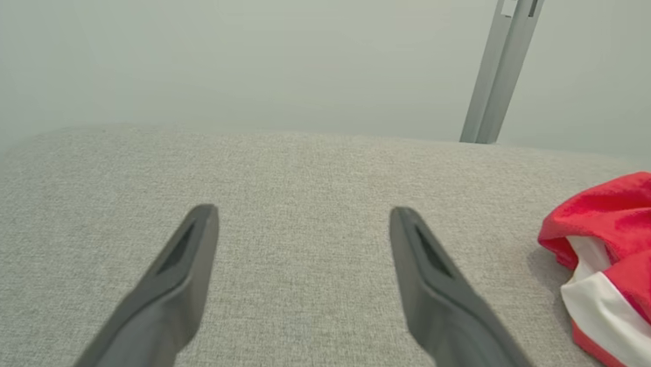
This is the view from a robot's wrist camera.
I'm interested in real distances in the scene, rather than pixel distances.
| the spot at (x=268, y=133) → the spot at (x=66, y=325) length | 29.6 cm. |
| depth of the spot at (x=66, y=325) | 21.8 cm. |
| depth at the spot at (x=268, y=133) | 47.0 cm. |
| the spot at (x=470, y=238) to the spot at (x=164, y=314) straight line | 27.8 cm. |
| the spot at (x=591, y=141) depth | 83.9 cm. |
